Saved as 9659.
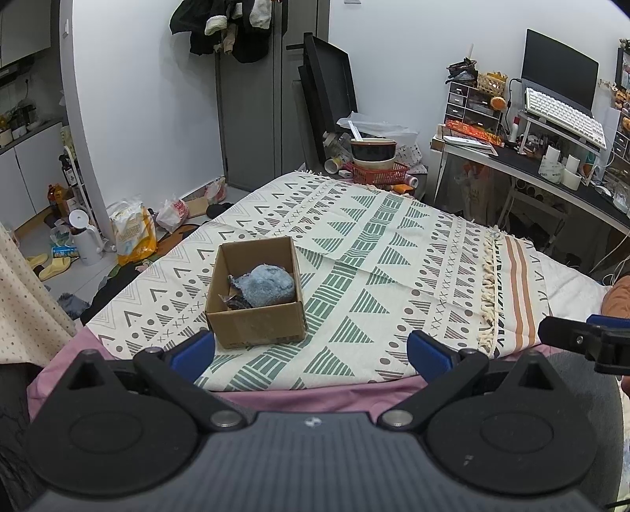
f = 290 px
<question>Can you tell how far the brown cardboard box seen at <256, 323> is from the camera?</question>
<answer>17.9 in.</answer>
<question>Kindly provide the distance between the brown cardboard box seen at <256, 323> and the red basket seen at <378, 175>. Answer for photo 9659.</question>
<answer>27.8 in.</answer>
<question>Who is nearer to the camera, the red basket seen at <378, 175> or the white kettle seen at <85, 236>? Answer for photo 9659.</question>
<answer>The red basket.</answer>
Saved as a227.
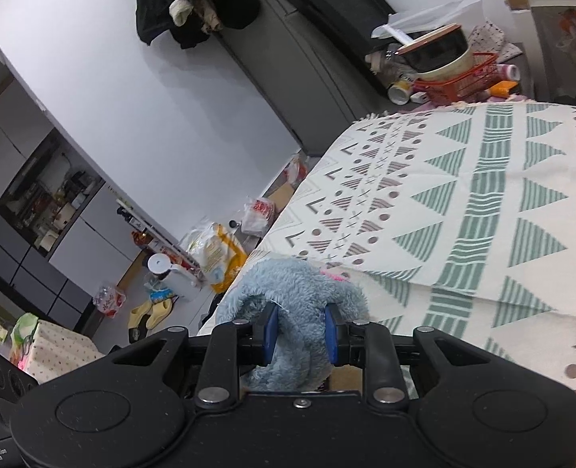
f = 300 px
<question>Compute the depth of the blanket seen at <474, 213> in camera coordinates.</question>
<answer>13.8 in.</answer>
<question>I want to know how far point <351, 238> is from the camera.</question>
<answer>19.1 in.</answer>
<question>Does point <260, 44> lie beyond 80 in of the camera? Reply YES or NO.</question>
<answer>NO.</answer>
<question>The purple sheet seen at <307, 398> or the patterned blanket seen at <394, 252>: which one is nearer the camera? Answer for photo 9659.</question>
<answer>The purple sheet.</answer>
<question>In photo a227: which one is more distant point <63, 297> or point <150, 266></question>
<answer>Point <63, 297>.</answer>
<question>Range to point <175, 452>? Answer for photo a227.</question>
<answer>1.5 in.</answer>
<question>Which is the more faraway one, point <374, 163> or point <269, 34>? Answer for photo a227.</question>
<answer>Point <269, 34>.</answer>
